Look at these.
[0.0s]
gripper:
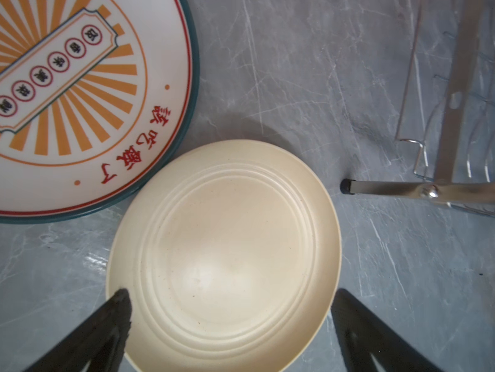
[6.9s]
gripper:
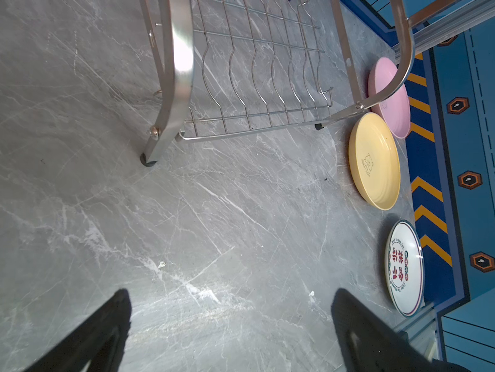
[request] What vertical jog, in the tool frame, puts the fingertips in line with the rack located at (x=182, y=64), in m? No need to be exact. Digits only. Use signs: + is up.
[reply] 0.09
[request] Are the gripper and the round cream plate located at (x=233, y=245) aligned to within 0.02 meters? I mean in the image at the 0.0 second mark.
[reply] No.
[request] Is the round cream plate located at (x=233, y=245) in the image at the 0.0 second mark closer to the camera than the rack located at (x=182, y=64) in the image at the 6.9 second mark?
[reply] No.
